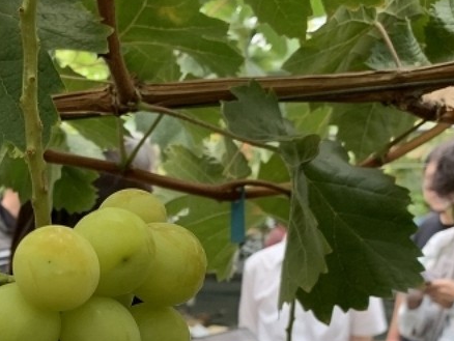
how much farther the spot at (327, 190) is than the grape with bloom coating seen at (55, 267): 247 mm
depth at the spot at (436, 104): 624 mm
the spot at (250, 119) range from camera: 620 mm
